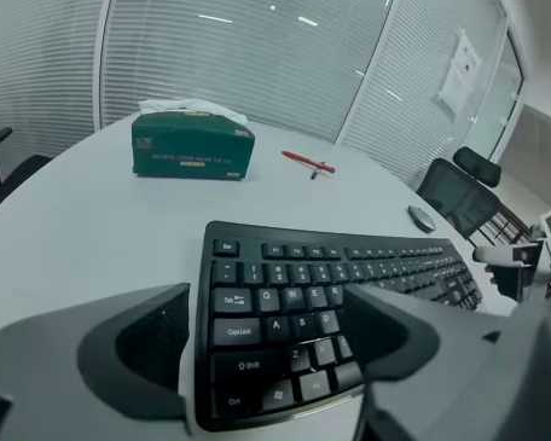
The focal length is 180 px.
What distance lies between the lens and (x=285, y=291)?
11.6 centimetres

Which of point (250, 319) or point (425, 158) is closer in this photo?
point (250, 319)

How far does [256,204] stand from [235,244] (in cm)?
12.6

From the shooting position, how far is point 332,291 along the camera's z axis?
12.4 centimetres

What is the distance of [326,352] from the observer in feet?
0.363

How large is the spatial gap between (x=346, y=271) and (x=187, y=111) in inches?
9.85

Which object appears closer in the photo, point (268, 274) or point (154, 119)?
point (268, 274)

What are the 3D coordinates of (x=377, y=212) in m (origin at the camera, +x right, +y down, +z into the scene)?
(0.211, -0.014, 0.352)

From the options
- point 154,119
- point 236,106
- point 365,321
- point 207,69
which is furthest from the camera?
point 236,106

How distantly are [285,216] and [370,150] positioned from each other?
87.6 centimetres

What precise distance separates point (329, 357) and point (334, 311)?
1.31 inches

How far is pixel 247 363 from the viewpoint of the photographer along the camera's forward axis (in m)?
0.087

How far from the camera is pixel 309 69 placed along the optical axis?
1.850ft

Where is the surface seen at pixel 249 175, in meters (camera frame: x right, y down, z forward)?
(-0.043, -0.075, 0.295)

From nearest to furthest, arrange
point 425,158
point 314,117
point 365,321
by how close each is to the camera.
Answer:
point 365,321 < point 314,117 < point 425,158

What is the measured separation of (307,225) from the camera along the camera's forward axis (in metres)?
0.244

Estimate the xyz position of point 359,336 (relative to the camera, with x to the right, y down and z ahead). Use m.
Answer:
(0.040, 0.056, 0.078)

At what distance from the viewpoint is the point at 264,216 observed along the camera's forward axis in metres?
0.228

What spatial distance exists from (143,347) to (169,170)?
21.4 centimetres

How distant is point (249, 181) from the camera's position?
0.924ft

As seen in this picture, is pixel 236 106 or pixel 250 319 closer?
pixel 250 319

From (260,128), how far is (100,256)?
602 millimetres

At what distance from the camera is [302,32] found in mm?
459
